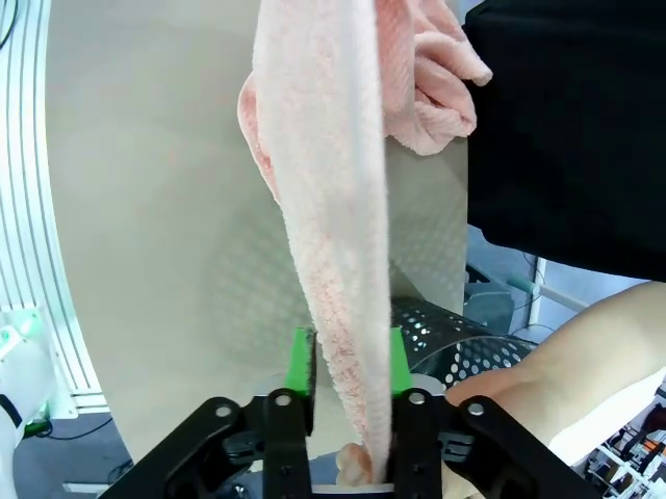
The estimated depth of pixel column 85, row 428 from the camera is 137.7 cm.
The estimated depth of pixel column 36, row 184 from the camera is 48.3 cm.
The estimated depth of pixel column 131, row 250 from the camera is 43.7 cm.
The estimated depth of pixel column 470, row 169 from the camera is 56.2 cm.
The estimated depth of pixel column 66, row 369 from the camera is 56.6 cm.
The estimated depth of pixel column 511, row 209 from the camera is 51.0 cm.
